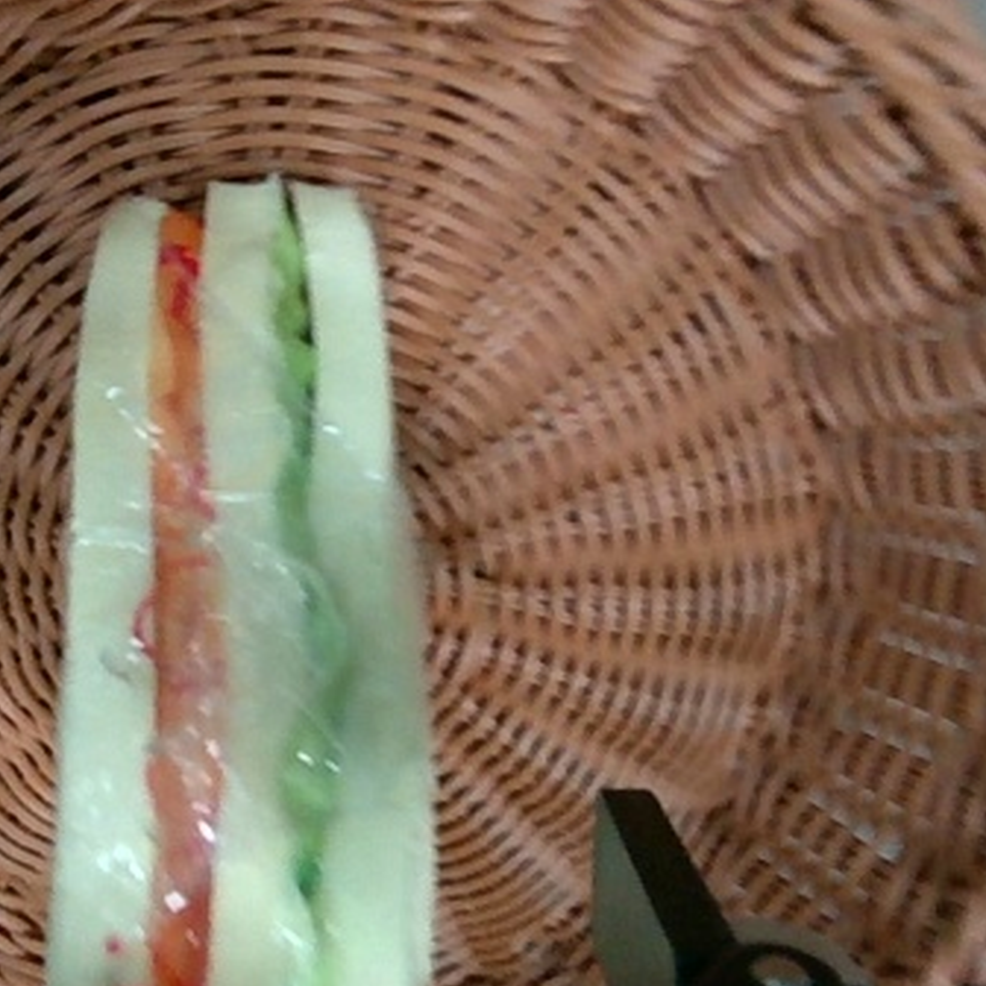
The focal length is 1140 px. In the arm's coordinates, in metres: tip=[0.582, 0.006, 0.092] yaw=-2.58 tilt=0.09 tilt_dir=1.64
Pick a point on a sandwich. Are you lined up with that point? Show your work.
Sandwich: at (245, 723)
Going straight down, the gripper lands at: (270, 805)
Error right in the image ≈ -0.002 m
Error up in the image ≈ 0.018 m
Image right, in the arm's axes = (cos(yaw), sin(yaw)) = (cos(-2.58), sin(-2.58)) = (-0.846, -0.533)
Image up, in the arm's axes = (-sin(yaw), cos(yaw)) = (0.533, -0.846)
Move = error right · image right + error up · image up = -0.002 · (-0.846, -0.533) + 0.018 · (0.533, -0.846) = (0.011, -0.014) m
New position = tip + move = (0.582, 0.006) + (0.011, -0.014) = (0.593, -0.008) m
Length of the move = √(0.011² + (-0.014)²) = 0.018 m
Lined up (within 0.02 m)? 0.018 < 0.02, so yes
